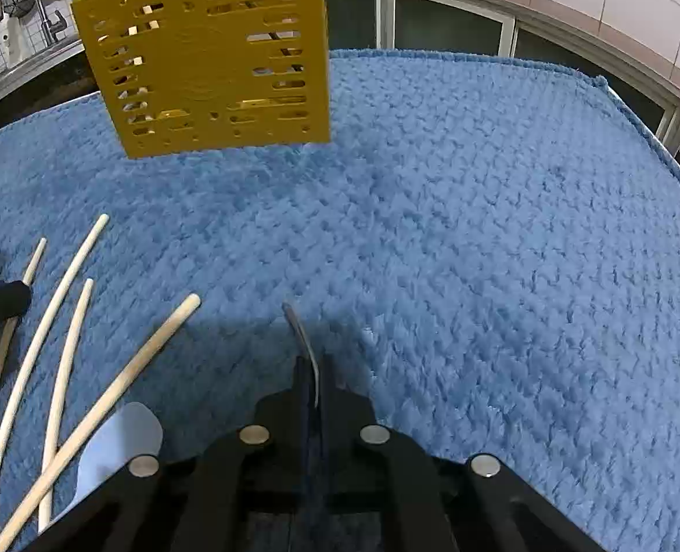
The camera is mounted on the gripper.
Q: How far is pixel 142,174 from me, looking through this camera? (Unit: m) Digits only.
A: 0.207
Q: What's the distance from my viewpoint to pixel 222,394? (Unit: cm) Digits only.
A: 12.5
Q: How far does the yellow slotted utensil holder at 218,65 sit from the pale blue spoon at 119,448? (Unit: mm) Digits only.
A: 199
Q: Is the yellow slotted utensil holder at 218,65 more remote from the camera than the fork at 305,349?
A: Yes.
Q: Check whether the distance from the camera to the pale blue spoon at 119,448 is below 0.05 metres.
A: No.
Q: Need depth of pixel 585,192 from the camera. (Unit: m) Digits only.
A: 0.197
